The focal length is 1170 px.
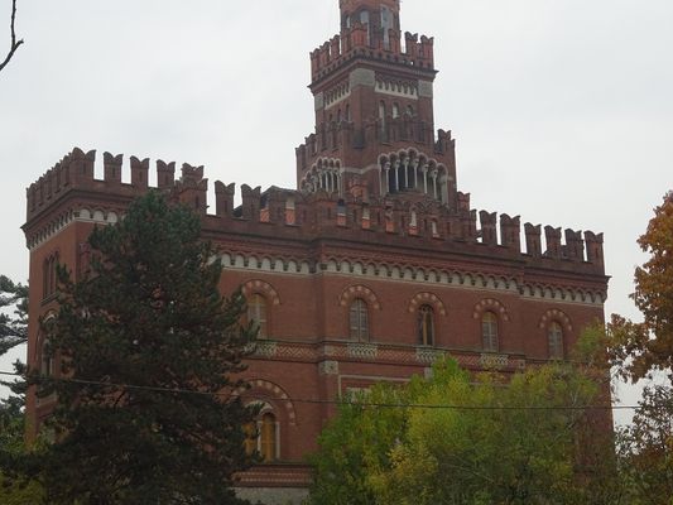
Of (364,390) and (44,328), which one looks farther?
(364,390)

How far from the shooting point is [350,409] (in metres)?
32.4

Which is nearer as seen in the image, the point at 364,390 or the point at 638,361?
the point at 638,361

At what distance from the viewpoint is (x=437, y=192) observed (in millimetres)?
48190

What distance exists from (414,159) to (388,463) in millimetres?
19740

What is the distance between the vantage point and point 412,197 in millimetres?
46752

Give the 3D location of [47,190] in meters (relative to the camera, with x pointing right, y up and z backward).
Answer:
(-9.01, 1.95, -36.34)

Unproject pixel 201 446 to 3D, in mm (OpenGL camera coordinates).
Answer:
(-2970, -4260, -25639)

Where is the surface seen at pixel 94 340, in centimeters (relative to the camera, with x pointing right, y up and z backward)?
(-508, -184, -2443)

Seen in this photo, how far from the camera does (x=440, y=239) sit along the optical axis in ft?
127

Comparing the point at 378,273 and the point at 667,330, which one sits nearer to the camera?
the point at 667,330

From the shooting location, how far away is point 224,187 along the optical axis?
35.8 meters

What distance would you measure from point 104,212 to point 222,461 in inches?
448

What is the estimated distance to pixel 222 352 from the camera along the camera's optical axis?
2614 cm

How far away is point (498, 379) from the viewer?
33127 mm

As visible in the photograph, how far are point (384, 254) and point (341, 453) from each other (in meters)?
8.32

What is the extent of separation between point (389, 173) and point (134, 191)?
15615 millimetres

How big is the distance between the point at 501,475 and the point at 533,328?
1528cm

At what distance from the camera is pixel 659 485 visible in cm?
2494

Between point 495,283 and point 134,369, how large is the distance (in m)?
17.8

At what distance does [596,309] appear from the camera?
42.1 meters
